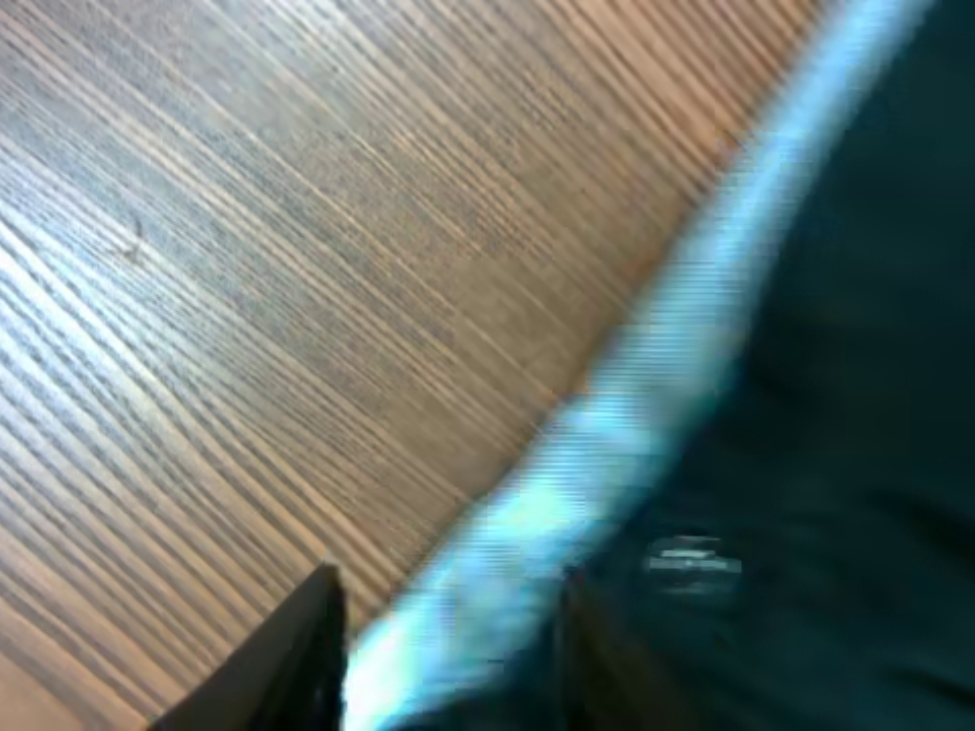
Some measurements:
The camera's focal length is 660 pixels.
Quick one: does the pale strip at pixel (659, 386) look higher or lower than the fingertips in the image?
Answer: higher
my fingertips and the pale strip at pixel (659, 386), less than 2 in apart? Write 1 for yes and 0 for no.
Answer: 0
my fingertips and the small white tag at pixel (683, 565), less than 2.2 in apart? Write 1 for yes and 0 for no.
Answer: 0
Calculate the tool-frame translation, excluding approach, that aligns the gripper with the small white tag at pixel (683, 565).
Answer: 2.4 in right, 2.0 in down
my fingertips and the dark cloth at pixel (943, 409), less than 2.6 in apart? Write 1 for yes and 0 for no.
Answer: 0
